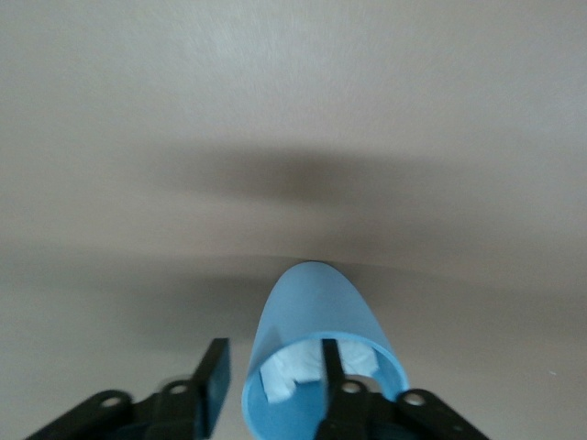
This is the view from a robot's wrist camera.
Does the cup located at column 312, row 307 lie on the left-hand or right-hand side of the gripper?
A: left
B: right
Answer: B: right
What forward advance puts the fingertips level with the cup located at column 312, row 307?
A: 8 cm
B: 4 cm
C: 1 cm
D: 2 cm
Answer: D: 2 cm
